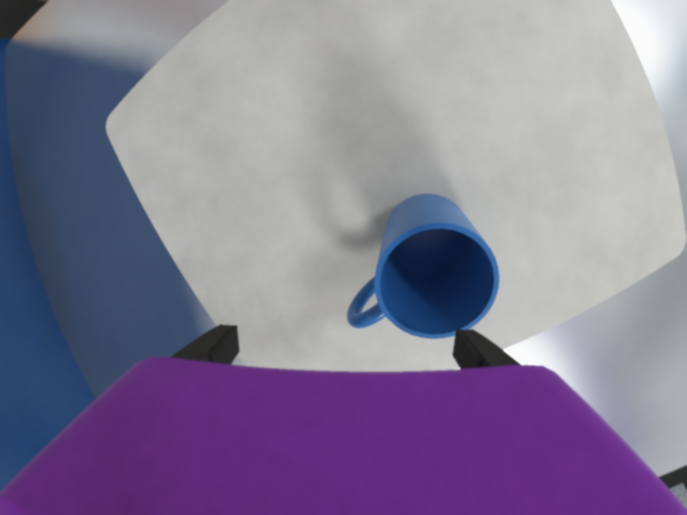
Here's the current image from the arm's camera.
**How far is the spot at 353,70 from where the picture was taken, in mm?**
approximately 223 mm

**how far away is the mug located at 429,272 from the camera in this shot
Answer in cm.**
approximately 26.2 cm

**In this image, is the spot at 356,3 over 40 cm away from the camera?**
no

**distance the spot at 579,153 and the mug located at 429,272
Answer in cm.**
approximately 15.8 cm

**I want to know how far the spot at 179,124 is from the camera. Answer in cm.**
approximately 25.8 cm

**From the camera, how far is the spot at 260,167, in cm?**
approximately 26.0 cm

